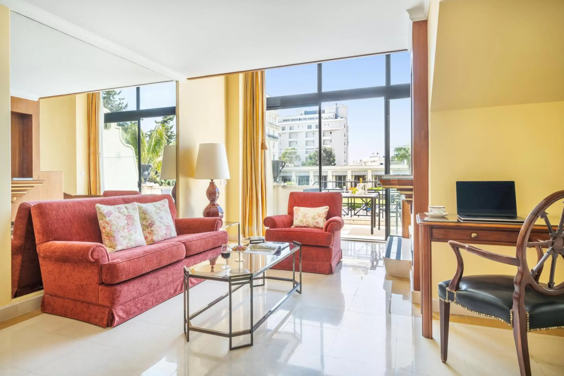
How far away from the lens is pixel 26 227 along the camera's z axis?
256 centimetres

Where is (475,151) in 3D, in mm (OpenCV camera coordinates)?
(1476, -280, 2422)

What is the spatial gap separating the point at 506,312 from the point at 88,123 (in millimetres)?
3664

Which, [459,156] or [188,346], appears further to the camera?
[459,156]

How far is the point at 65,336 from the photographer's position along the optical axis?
214 centimetres

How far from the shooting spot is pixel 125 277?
2.35 m

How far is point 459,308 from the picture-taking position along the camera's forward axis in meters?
2.46

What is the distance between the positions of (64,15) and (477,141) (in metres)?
3.60

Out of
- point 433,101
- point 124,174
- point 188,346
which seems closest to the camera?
point 188,346

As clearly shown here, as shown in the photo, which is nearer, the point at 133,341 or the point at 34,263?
the point at 133,341

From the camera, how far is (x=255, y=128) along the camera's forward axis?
5.61 metres

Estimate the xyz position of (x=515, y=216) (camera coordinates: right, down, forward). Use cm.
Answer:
(157, 19, 214)

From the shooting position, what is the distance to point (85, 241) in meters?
2.75

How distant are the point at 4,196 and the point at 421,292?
325 cm

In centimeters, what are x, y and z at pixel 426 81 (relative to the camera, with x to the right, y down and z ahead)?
(123, -91, 270)

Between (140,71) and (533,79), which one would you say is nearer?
(533,79)

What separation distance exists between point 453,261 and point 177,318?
218 centimetres

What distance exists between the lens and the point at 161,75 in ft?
13.5

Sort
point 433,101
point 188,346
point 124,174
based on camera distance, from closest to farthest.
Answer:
point 188,346
point 433,101
point 124,174

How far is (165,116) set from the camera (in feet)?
13.7

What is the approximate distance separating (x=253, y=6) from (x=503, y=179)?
240cm

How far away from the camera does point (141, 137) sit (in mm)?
3875

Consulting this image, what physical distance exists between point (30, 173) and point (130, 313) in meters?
1.47
